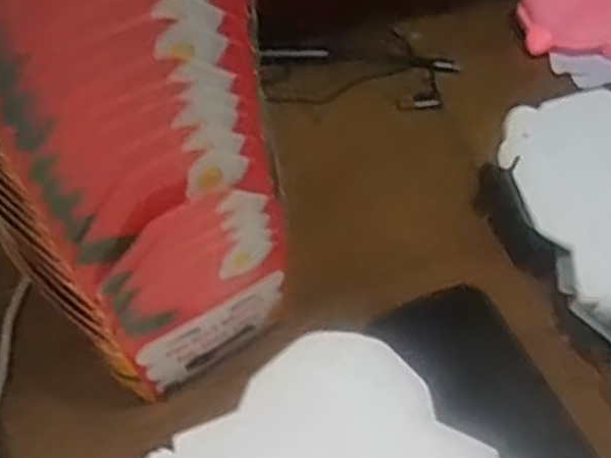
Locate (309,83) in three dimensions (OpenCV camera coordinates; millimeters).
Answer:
(5, -111, 647)

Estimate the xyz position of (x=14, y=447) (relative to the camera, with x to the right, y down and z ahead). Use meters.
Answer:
(-0.154, 0.118, 0.440)

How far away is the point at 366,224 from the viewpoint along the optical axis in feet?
1.809

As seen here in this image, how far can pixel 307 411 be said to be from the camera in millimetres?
441

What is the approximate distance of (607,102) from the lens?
51.8 cm

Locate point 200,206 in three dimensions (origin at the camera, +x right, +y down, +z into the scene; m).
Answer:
(-0.045, -0.009, 0.366)

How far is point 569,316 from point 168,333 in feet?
0.769

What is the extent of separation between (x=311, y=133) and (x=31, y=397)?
27.3 centimetres

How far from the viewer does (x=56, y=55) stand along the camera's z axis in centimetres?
28.3

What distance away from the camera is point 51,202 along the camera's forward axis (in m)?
0.330

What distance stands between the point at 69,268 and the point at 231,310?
0.105m

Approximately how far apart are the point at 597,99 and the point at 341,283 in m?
0.202

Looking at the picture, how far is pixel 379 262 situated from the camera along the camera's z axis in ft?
1.735

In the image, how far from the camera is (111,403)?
0.458 metres

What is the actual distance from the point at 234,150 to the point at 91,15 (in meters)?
0.099

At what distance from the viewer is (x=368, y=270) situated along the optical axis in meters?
0.526

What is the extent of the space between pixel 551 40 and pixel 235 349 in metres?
0.361

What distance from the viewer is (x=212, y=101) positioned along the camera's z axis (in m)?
0.335
